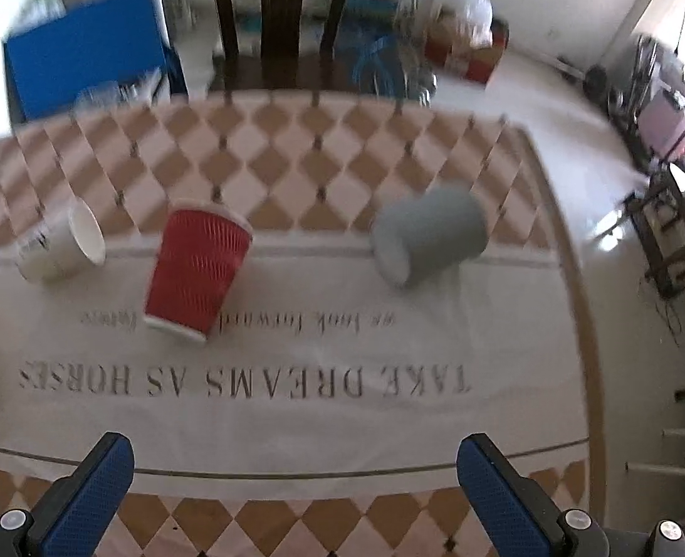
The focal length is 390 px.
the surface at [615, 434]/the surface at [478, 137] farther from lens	The surface at [615, 434]
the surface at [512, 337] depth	410 millimeters
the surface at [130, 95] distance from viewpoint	862 millimeters
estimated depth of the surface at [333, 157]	468 millimeters
